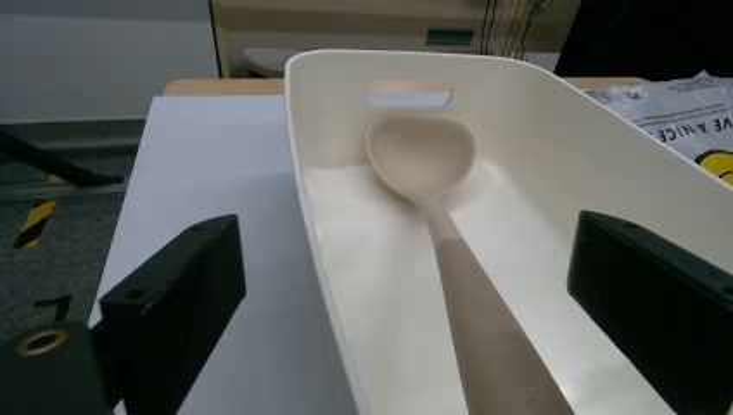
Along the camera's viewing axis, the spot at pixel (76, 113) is 126.0 cm out.
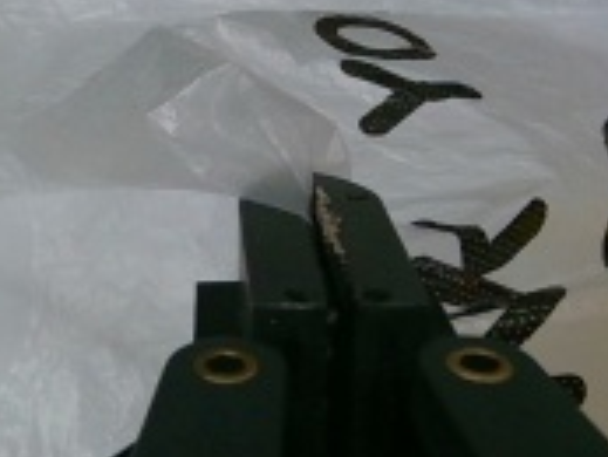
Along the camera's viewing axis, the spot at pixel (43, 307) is 23.5 cm out.
